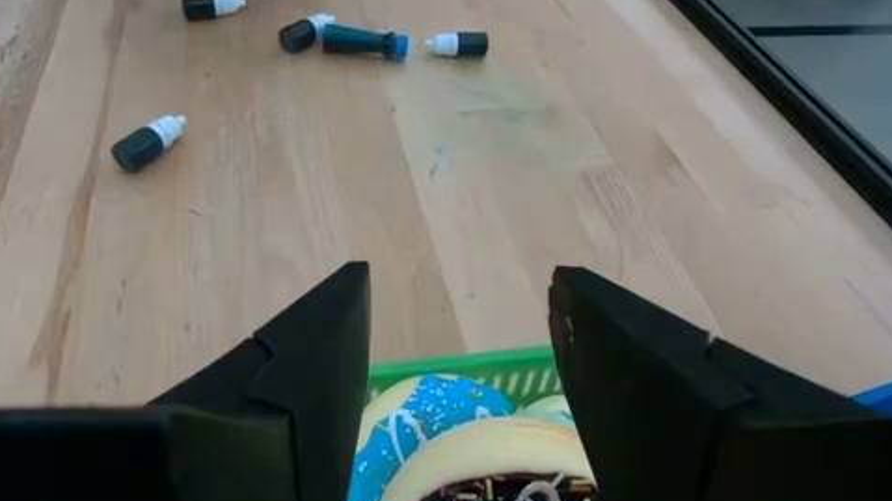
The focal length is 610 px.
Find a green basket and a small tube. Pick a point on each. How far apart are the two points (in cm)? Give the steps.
Green basket: at (514, 371), depth ≈ 23.7 cm
Small tube: at (138, 149), depth ≈ 35.3 cm
Difference in the image plane ≈ 21.9 cm
Depth difference = 35.3 − 23.7 = 11.6 cm
Distance = √(difference in the image plane² + depth difference²) = √(21.9² + 11.6²) = 24.8 cm
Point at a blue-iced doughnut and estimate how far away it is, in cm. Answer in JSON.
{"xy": [431, 403], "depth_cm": 20.8}
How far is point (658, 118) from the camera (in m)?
0.443
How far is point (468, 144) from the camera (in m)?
0.403
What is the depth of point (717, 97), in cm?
46.9
